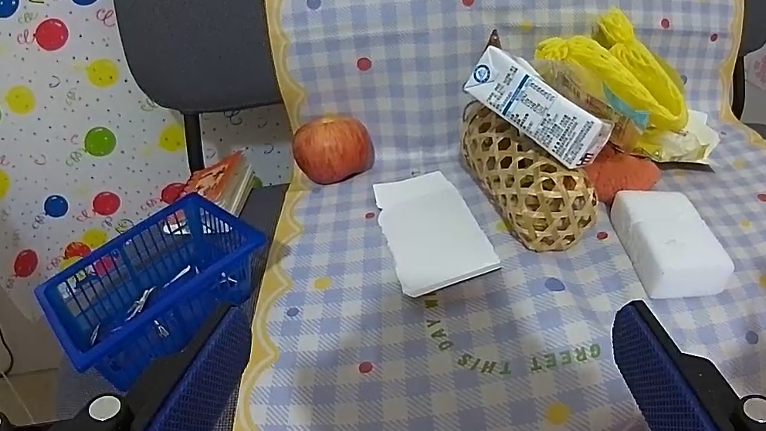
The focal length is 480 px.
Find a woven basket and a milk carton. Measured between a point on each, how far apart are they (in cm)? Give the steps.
Woven basket: pixel (529, 185), depth ≈ 34.1 cm
Milk carton: pixel (537, 110), depth ≈ 32.9 cm
Difference across the image ≈ 5.4 cm
Depth difference = 34.1 - 32.9 = 1.2 cm
Distance = √(difference across the image² + depth difference²) = √(5.4² + 1.2²) = 5.5 cm
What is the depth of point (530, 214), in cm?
32.9
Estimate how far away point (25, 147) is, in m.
0.477
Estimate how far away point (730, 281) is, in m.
0.318
